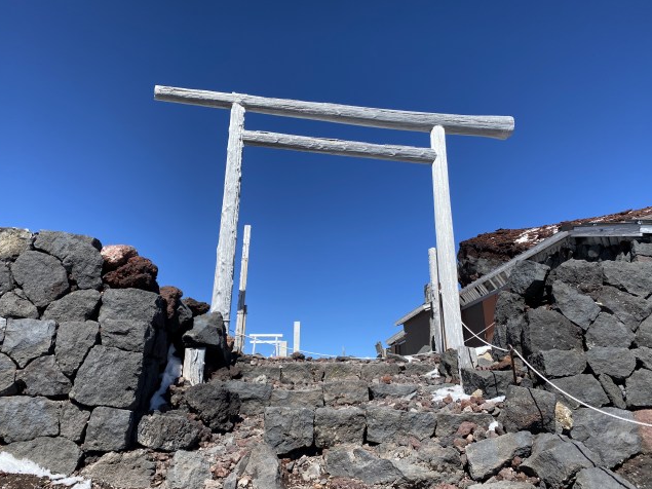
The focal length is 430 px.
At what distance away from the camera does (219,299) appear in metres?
7.05

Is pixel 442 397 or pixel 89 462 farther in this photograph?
pixel 442 397

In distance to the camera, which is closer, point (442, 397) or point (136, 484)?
point (136, 484)

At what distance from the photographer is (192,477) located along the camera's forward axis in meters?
4.06

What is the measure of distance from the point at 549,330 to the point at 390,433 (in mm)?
2236

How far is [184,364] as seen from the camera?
5.60m

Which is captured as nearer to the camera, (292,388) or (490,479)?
(490,479)

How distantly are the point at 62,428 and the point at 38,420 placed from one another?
0.23 m

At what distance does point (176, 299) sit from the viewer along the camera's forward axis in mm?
5862

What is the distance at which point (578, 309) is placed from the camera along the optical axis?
5140mm

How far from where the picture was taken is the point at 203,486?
402 cm

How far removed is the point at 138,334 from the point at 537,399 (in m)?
4.28

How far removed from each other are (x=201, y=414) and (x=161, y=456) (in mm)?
600

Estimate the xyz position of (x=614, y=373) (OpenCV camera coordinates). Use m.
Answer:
(3.19, 1.43, 4.77)

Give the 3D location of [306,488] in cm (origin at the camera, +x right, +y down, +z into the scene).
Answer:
(-19, 235, 414)

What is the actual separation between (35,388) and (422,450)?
156 inches

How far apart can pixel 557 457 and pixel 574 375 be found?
1203 mm

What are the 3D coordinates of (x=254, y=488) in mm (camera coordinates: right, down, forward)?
(-669, 2273, 4009)

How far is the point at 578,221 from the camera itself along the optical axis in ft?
33.5

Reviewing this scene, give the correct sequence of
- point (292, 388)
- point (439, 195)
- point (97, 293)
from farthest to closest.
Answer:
point (439, 195), point (292, 388), point (97, 293)

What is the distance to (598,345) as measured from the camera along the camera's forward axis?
4953 mm

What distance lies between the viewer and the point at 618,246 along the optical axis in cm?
632

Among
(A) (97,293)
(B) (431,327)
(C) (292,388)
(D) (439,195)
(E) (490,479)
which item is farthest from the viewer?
(B) (431,327)
